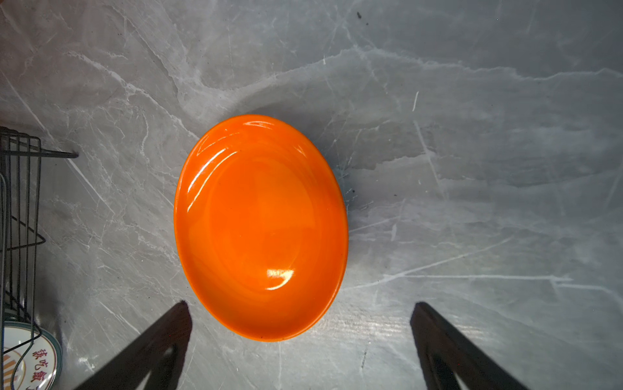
From the viewpoint of this photo, the orange plate at x=260, y=226 is 18.1 centimeters away.
From the viewpoint of this photo, point x=165, y=53 is 21.8 centimeters away.
From the viewpoint of this photo, point x=328, y=110 is 16.5 centimeters away.
